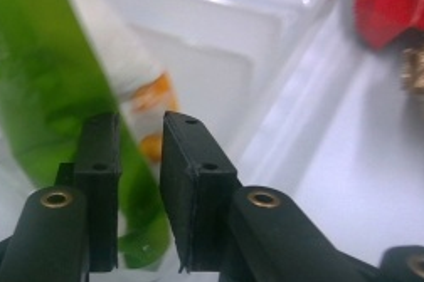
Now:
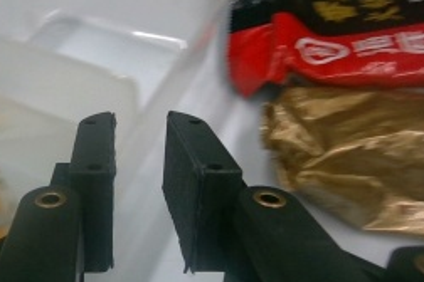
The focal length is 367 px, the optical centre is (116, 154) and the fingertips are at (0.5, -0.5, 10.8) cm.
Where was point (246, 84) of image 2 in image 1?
[379, 34]
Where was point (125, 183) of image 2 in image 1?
[248, 136]
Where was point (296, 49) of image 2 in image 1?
out of view
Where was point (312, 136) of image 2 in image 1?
out of view
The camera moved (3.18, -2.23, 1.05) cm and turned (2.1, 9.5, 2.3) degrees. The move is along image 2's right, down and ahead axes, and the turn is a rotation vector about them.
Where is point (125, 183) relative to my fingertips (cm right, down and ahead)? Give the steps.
Same point in image 1: (248, 136)
Lens distortion: small
Without the rotation = (248, 136) rotated by (-2.1, -9.5, -2.3) degrees = (182, 146)
Parallax in x = 182 - 125 = 57 px
Pixels from centre = 182 - 116 = 66 px
Depth = (focal length * move right - pixels from centre * move ahead) / parallax = (367 * 3.18 - 66 * 1.05) / 57 = (1167.06 - 69.3) / 57 = 1097.76 / 57 = 19.3 cm
Right of the camera = (x - centre x) * depth / focal length = (125 - 116) * 19.3 / 367 = 0.5 cm
Down from the camera = (y - centre y) * depth / focal length = (183 - 154) * 19.3 / 367 = 1.5 cm
Offset = (right, down, depth) - fingertips = (0.5, 1.5, 19.3) - (0.5, -0.5, 10.8) = (0.0, 2.0, 8.5) cm
Is that point where the fingertips would close? no
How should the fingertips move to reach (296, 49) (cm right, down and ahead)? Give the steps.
Same point in image 1: out of view, so can't triangulate
Depth by eye ~ 20.5 cm
Right of the camera ~ 10.2 cm
Down from the camera ~ -6.0 cm
Offset = (right, down, depth) - fingertips = (10.2, -6.0, 20.5) - (0.5, -0.5, 10.8) = (9.7, -5.5, 9.7) cm
Is that point where the fingertips would close? no
